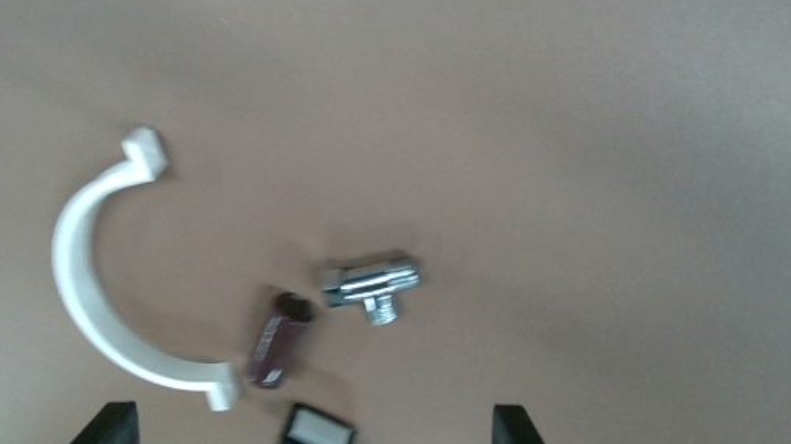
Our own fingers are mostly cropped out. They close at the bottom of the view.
Please report the left/right offset of the white curved clip located at (98, 297) from the gripper. Round it.
17 cm left.
How far is it, along the gripper's heading, from the fingertips to the white curved clip located at (98, 297)? Round it.
~26 cm.
How far should you strafe to line up with the metal fitting located at (372, 283)? Round it.
2 cm right.
